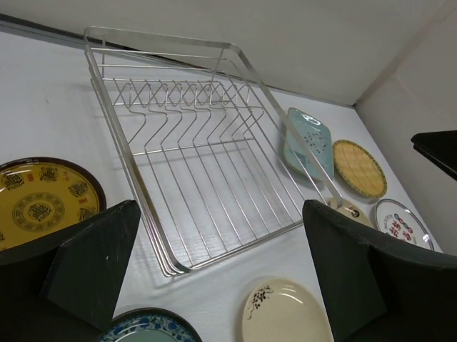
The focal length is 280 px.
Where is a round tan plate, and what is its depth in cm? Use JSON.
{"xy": [358, 167], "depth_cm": 73.0}
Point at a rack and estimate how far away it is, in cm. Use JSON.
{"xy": [198, 132], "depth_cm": 55.3}
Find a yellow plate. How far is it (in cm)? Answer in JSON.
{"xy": [48, 194], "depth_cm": 36.6}
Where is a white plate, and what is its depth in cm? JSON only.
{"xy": [281, 311], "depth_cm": 42.0}
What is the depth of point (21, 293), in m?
0.068
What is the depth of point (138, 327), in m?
0.329
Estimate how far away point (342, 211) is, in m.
0.602
